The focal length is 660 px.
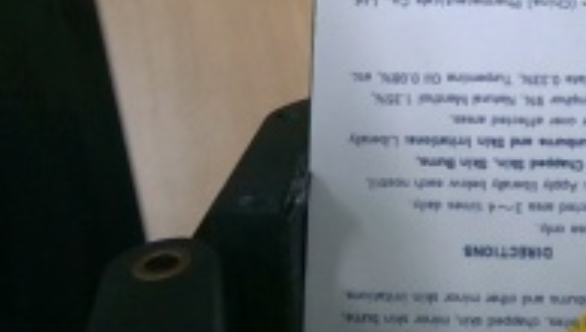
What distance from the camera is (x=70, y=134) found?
361 millimetres

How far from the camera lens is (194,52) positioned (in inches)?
12.08

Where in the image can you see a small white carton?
(505, 200)

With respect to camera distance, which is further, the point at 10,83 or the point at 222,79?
the point at 10,83

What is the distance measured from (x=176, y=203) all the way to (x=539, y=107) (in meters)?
0.237

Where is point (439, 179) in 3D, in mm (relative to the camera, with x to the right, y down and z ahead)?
(18, 2, 77)

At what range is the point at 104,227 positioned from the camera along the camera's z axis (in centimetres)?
34.8

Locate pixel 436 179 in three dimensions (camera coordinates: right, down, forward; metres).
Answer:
(0.017, 0.002, 0.078)

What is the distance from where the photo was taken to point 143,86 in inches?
12.18

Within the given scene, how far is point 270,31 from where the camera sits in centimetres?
30.1

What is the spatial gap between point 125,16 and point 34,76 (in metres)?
0.083

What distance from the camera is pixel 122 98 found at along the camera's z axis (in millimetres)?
311

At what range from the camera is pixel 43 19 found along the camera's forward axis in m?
0.391

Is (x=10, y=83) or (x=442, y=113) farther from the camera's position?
(x=10, y=83)

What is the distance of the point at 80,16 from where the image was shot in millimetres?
395

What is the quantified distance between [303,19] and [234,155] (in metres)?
0.068

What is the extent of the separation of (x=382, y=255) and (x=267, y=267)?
0.044ft

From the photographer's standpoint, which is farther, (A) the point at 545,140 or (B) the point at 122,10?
(B) the point at 122,10
